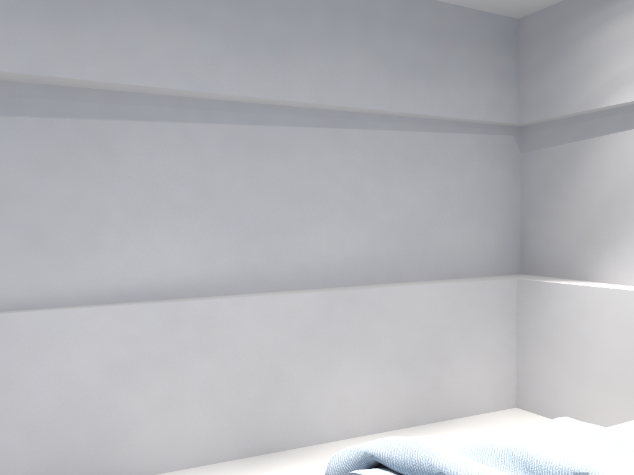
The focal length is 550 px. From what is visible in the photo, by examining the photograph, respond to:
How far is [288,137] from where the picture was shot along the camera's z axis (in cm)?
327

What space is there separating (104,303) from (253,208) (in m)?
0.95

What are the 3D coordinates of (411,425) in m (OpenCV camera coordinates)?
(0.60, 1.20, 3.50)

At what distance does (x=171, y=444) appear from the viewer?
291cm

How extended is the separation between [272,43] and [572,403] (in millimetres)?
2863

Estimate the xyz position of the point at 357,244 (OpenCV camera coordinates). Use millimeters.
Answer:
(254, 43, 3498)

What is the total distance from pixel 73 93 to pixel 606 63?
307cm

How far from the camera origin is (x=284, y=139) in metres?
3.26

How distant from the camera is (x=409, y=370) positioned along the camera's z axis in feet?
11.4

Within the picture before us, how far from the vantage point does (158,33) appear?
109 inches

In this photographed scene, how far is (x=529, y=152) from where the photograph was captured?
403 cm

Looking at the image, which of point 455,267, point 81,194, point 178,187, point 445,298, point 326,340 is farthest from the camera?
point 455,267

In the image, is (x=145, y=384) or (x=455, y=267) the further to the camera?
(x=455, y=267)

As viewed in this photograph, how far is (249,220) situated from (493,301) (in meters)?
1.76

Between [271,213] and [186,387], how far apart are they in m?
1.07

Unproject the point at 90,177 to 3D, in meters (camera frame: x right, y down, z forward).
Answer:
(-1.15, -0.30, 2.79)

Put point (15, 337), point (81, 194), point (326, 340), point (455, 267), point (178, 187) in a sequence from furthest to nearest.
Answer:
point (455, 267) → point (326, 340) → point (178, 187) → point (81, 194) → point (15, 337)

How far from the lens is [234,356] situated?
3.03 m

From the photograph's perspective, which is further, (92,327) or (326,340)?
(326,340)

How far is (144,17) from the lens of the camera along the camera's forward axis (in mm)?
2738

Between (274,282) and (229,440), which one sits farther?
(274,282)

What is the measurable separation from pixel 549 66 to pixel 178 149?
8.31 feet

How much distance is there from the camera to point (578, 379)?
3.44m
